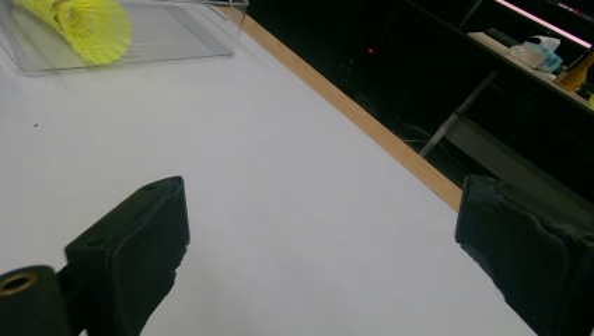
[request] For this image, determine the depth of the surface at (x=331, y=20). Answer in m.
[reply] 1.52 meters
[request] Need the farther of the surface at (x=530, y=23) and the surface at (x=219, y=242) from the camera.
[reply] the surface at (x=530, y=23)
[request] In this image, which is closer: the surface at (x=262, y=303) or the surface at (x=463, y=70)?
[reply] the surface at (x=262, y=303)
